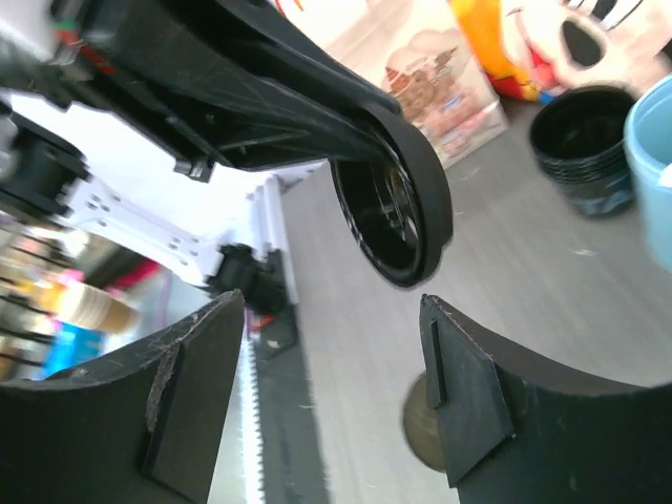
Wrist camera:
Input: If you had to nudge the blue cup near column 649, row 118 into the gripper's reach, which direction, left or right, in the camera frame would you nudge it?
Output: left
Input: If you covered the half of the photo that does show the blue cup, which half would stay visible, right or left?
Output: left
